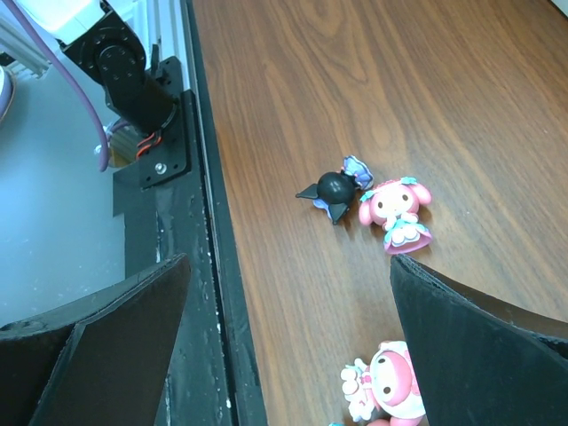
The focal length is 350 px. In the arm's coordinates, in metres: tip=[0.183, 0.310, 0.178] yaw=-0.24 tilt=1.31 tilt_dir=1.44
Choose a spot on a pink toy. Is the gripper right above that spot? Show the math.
Pink toy: pixel (391, 204)
Where the gripper would land: (360, 314)
Offset right in the image ≈ 0.038 m
Offset up in the image ≈ 0.075 m
Image right, in the arm's axes = (cos(yaw), sin(yaw)) = (cos(-0.24), sin(-0.24)) = (0.971, -0.238)
Image up, in the arm's axes = (-sin(yaw), cos(yaw)) = (0.238, 0.971)
Move = offset right * image right + offset up * image up = 0.038 * (0.971, -0.238) + 0.075 * (0.238, 0.971) = (0.055, 0.064) m
Target = tip + move = (0.183, 0.310) + (0.055, 0.064) = (0.238, 0.374) m
Distance to move = sqrt(0.055^2 + 0.064^2) = 0.084 m
Lined up (within 0.02 m)? 0.084 >= 0.02, so no
